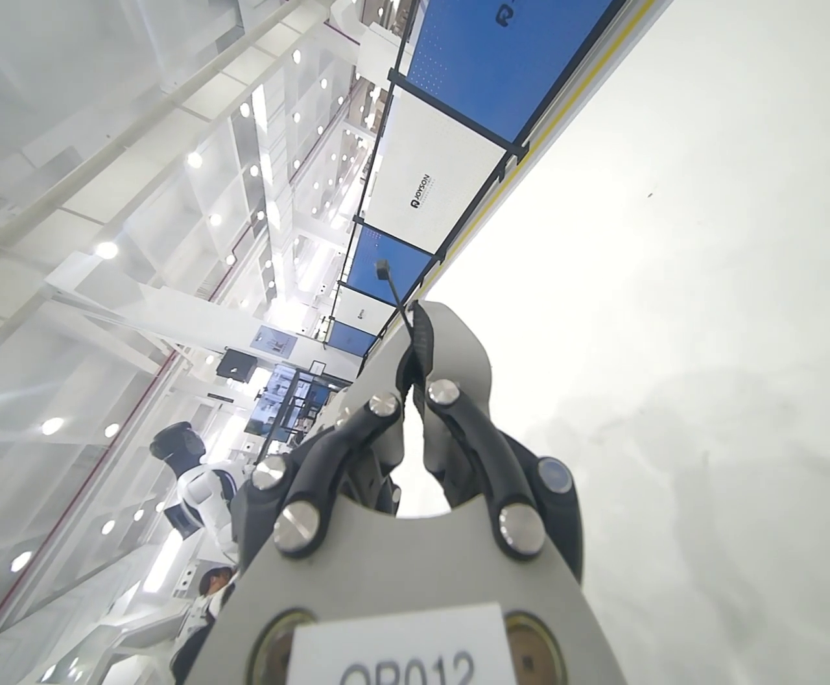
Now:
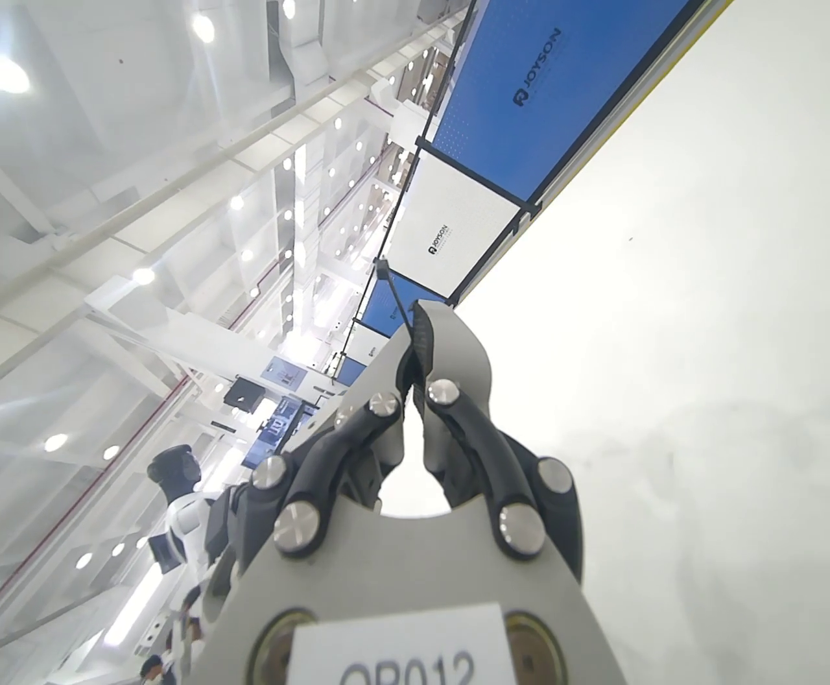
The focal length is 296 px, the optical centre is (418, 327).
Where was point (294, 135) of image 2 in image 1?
[248, 73]
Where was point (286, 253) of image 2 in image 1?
[259, 214]
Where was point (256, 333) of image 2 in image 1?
[239, 303]
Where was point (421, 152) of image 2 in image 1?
[395, 88]
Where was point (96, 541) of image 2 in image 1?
[116, 509]
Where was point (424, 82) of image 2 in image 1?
[391, 0]
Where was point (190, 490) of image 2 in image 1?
[197, 463]
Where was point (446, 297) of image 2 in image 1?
[432, 253]
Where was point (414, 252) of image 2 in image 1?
[396, 206]
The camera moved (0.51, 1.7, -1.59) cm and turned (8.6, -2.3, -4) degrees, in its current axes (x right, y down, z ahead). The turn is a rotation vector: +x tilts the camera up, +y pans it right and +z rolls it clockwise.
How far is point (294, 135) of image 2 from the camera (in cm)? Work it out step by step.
Match in image 1: (248, 73)
Lens distortion: small
Corrected for the turn = (248, 73) rotated by (-8.6, 2.3, 4) degrees = (295, 137)
Disparity in y = 137 − 135 = 2 px, too small to triangulate
Depth ≈ 576.2 cm
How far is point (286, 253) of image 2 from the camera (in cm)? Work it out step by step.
Match in image 1: (259, 214)
Lens distortion: small
Corrected for the turn = (259, 214) rotated by (-8.6, 2.3, 4) degrees = (287, 255)
Disparity in y = 255 − 253 = 2 px, too small to triangulate
Depth ≈ 705.0 cm
